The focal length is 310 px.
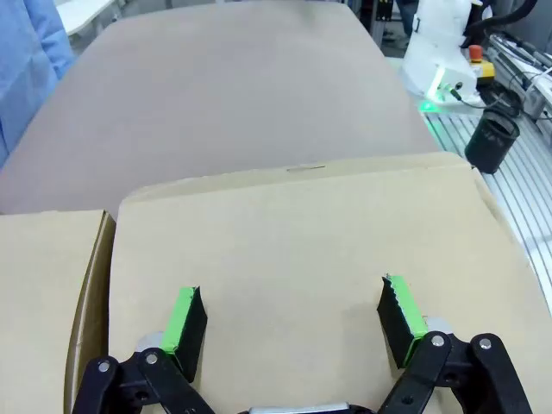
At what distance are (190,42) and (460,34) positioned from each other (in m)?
0.543

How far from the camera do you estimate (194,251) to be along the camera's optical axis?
16.9 cm

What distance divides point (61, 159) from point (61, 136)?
0.170 ft

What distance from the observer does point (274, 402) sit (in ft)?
0.381

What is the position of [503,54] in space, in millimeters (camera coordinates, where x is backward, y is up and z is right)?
(-689, 481, 697)

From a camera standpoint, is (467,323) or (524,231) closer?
(467,323)

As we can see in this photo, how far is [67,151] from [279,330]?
0.363 metres

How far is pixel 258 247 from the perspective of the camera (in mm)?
172

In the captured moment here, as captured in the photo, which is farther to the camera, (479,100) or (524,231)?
(479,100)

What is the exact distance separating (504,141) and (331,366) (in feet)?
1.786

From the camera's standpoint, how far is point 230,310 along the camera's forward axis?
0.147 metres

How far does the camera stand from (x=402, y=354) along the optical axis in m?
0.106

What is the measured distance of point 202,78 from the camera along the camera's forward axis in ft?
1.377

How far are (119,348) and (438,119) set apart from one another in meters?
0.684

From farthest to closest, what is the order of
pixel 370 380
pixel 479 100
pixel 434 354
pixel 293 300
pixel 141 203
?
pixel 479 100, pixel 141 203, pixel 293 300, pixel 370 380, pixel 434 354

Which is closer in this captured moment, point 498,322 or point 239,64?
point 498,322

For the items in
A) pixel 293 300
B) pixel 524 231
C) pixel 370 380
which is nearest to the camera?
pixel 370 380

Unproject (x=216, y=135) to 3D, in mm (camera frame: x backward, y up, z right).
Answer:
(-345, 86, -67)

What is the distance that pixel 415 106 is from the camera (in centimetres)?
38.7

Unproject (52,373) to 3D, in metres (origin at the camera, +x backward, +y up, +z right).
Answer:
(-0.115, -0.083, -0.115)

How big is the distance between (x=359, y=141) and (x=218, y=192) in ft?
0.677

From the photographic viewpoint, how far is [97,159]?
0.328 metres

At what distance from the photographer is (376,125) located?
0.358 meters
